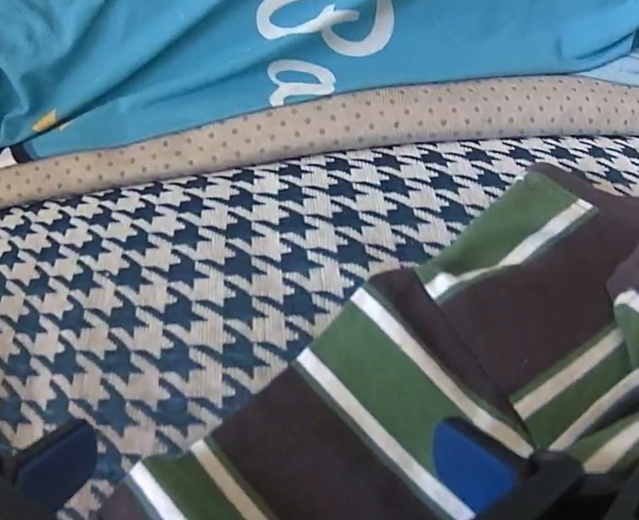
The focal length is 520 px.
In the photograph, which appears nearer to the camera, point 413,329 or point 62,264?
point 413,329

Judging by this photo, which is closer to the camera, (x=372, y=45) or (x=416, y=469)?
(x=416, y=469)

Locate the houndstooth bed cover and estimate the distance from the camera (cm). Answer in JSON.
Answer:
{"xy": [46, 311], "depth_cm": 21.8}

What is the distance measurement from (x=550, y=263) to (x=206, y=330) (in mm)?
144

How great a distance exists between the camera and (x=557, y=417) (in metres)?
0.166

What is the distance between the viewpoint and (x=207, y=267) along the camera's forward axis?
22.8 centimetres

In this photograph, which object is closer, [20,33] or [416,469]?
[416,469]

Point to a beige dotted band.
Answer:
[324, 130]

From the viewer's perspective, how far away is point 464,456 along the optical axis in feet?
0.371

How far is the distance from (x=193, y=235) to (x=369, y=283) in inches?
3.72

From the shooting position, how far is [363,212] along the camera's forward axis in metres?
0.245

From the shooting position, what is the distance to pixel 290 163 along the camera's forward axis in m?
0.282

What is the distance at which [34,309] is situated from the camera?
0.219 metres

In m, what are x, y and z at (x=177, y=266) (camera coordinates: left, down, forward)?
(0.064, 0.003, 0.230)

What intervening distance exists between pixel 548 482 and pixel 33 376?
202 millimetres

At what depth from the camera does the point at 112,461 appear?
0.171m

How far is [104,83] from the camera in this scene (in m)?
0.276

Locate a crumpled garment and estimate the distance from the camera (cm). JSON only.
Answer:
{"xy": [429, 373], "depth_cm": 17.8}

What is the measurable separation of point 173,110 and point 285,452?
7.92 inches

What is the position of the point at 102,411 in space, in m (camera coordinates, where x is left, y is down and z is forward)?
(0.085, 0.059, 0.184)
